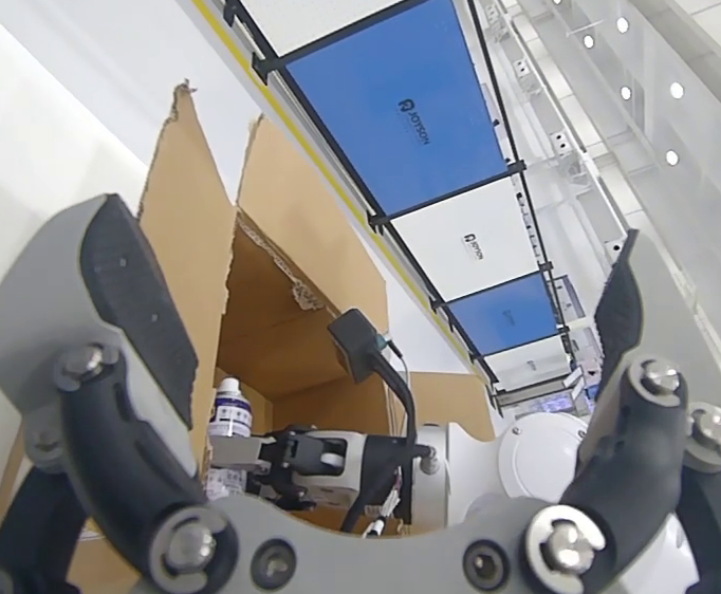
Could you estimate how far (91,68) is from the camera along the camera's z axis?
1.39m

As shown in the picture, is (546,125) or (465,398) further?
(546,125)

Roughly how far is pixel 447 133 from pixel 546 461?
287.7 cm

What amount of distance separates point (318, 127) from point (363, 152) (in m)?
0.34

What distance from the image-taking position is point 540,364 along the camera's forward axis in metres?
5.73

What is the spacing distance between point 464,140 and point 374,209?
809 millimetres

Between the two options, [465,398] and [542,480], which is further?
[465,398]

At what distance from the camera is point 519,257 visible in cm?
410.0

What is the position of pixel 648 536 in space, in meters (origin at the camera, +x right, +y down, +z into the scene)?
(0.037, 0.031, 0.068)

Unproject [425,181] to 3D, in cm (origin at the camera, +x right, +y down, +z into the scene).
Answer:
(44.1, -77.2, 330.6)

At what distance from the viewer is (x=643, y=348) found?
90mm

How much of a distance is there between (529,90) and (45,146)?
7.36 m

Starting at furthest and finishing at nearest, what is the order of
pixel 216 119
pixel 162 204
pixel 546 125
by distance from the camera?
pixel 546 125
pixel 216 119
pixel 162 204

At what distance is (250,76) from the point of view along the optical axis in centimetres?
237.8

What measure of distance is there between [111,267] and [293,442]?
1.012ft

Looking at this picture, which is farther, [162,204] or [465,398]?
[465,398]

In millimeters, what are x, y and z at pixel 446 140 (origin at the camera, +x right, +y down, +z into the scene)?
(539, -969, 3016)

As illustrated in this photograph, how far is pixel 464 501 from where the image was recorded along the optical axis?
0.36 metres

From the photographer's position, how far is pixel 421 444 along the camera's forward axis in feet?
1.26

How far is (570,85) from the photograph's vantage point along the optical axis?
7038 mm

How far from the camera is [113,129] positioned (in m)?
1.43

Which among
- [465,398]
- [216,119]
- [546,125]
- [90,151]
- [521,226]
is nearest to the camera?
[90,151]

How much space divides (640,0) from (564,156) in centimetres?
233.1
